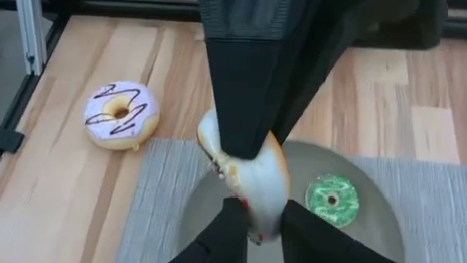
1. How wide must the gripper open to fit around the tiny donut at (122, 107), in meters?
0.080 m
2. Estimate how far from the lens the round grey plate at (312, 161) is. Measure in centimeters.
32.5 cm
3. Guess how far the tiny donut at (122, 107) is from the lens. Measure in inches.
14.1 in
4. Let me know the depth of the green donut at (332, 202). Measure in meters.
0.303 m
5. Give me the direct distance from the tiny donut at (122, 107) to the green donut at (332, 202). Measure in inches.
9.5 in
